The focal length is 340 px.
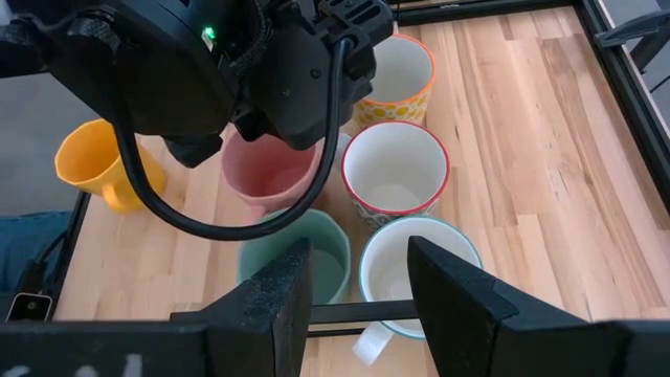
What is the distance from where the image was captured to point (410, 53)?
12.53 inches

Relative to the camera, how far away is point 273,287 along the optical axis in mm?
70

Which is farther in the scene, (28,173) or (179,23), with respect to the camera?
(28,173)

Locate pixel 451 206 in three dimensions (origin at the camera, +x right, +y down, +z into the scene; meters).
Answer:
(0.144, 0.020, 0.404)

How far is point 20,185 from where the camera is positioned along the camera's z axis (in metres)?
1.55

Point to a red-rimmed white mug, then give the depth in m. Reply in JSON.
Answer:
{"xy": [395, 173], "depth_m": 0.349}

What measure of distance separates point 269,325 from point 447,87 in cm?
48.3

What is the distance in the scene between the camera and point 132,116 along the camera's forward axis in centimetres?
13.8

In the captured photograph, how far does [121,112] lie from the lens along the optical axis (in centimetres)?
13.1

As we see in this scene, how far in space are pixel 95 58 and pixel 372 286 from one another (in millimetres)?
199

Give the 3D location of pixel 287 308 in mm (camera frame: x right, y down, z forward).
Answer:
(-9, 24, 69)

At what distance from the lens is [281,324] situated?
2.56 inches

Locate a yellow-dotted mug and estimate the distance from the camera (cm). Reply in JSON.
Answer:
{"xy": [393, 84], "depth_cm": 35.4}

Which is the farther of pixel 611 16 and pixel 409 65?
pixel 611 16

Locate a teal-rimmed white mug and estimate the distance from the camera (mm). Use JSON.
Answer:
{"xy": [389, 262], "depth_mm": 247}

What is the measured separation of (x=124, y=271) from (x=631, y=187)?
61.9cm

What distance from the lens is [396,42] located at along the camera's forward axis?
316 mm

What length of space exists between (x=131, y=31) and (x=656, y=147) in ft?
1.70

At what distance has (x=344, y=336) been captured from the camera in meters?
0.36

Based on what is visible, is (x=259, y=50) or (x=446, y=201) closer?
(x=259, y=50)
